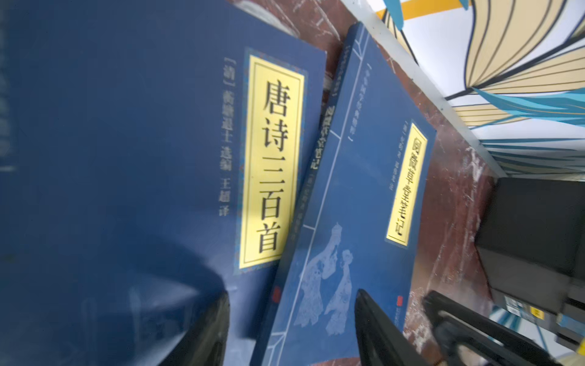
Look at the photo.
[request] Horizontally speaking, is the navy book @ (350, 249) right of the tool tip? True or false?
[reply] true
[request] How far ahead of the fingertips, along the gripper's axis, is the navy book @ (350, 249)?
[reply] 3.5 centimetres
